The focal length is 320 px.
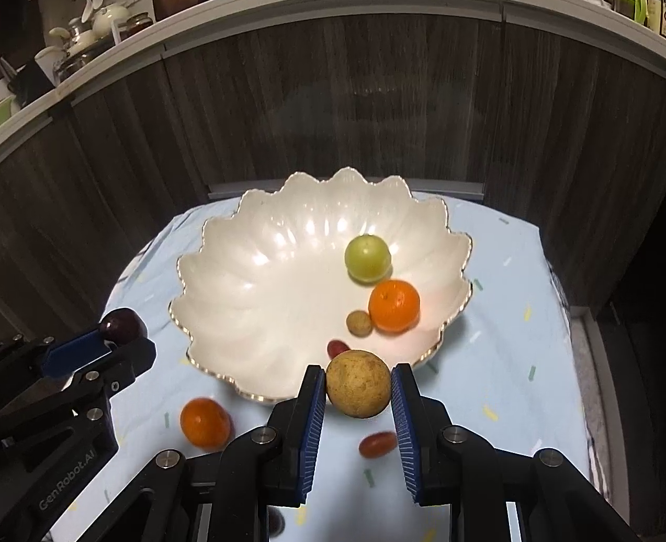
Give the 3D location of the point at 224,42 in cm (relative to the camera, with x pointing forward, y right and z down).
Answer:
(43.2, -19.5, -39.5)

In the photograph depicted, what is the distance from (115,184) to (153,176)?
6.22 inches

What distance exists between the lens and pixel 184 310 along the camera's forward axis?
27.5 centimetres

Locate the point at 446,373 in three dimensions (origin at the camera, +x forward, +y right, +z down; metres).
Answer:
(0.258, 0.098, 0.088)

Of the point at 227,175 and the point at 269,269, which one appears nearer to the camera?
the point at 269,269

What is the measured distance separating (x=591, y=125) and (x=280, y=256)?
56.2 cm

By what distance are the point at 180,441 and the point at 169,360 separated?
0.305 feet

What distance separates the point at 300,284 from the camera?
1.151 feet

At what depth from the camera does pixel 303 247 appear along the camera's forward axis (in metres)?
0.387

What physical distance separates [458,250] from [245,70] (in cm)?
46.7

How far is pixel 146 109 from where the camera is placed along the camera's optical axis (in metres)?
0.541

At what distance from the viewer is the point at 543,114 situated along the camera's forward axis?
410 mm

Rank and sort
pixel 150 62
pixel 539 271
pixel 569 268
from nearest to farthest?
pixel 539 271, pixel 150 62, pixel 569 268

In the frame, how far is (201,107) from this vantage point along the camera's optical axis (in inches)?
20.99

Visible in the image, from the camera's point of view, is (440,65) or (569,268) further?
(569,268)

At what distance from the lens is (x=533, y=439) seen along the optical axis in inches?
7.69

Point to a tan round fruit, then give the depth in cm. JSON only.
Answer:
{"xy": [358, 384], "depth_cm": 10.7}

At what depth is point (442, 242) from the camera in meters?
0.309
